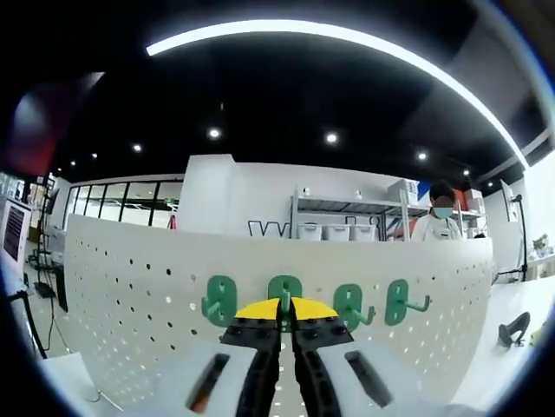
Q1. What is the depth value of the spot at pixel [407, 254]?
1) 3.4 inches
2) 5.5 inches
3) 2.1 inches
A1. 2

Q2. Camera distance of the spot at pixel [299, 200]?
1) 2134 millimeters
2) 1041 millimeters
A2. 1

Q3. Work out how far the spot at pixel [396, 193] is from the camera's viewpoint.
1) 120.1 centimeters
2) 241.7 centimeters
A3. 2

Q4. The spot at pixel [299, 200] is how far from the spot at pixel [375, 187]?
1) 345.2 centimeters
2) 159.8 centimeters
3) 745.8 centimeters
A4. 2

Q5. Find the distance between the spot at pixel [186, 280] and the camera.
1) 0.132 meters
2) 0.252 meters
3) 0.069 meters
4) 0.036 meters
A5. 1

